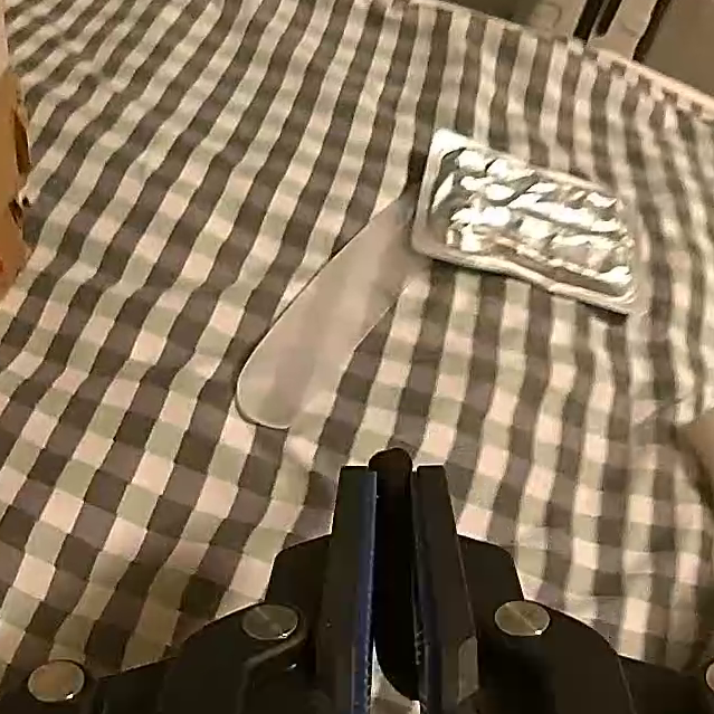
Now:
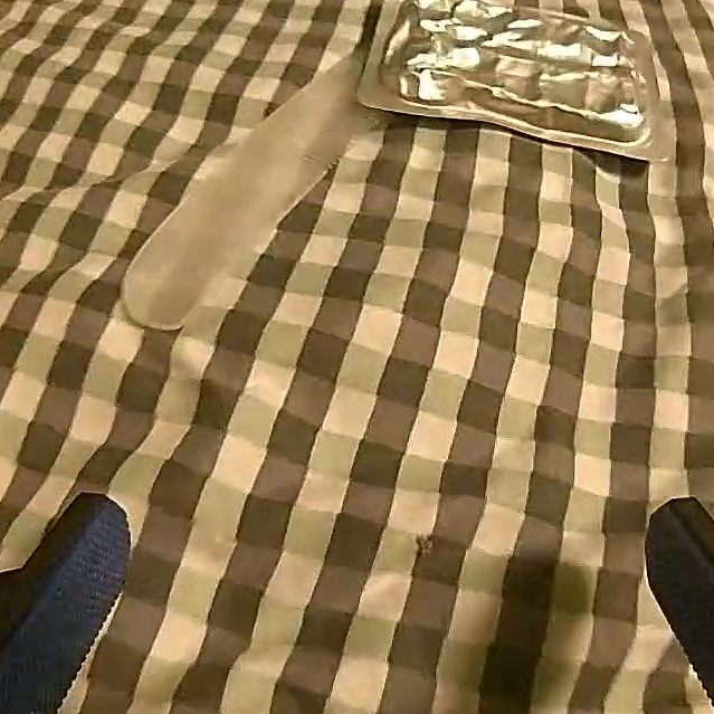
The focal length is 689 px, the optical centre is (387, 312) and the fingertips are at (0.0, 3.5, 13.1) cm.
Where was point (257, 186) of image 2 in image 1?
[338, 312]
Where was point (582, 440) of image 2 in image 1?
[577, 528]
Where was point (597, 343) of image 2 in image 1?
[588, 457]
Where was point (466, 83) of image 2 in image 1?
[497, 239]
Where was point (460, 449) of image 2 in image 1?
[494, 532]
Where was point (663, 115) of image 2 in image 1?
[643, 273]
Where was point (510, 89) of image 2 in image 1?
[530, 248]
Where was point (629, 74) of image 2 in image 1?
[621, 239]
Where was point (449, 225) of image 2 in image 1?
[485, 359]
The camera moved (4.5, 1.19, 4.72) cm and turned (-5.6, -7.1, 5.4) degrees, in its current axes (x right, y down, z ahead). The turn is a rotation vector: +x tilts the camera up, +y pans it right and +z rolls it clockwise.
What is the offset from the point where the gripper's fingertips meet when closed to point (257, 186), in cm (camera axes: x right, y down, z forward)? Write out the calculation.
Match in image 1: (338, 312)
Lens distortion: small
With the camera's turn undone = (338, 312) rotated by (5.6, 7.1, -5.4) degrees = (420, 245)
Parallax in x = 420 - 257 = 163 px
Pixels from centre = 420 - 387 = 33 px
Depth = (focal length × move right - pixels from centre × move ahead) / parallax = (689 × 4.5 - 33 × 4.72) / 163 = (3100.5 - 155.76) / 163 = 2944.74 / 163 = 18.1 cm
Right of the camera ≈ -3.5 cm
Down from the camera ≈ -3.4 cm
Offset = (right, down, depth) - fingertips = (-3.5, -3.4, 18.1) - (0.0, 3.5, 13.1) = (-3.5, -6.9, 5.0) cm
Would closing now pinch that exact spot? no
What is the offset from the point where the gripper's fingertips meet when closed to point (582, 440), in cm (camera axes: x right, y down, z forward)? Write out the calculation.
Match in image 1: (577, 528)
Lens distortion: too large to triangulate
Depth ≈ 15.0 cm
Right of the camera ≈ 4.4 cm
Down from the camera ≈ 2.9 cm
Offset = (right, down, depth) - fingertips = (4.4, 2.9, 15.0) - (0.0, 3.5, 13.1) = (4.4, -0.6, 1.9) cm
Would closing now pinch that exact spot? no
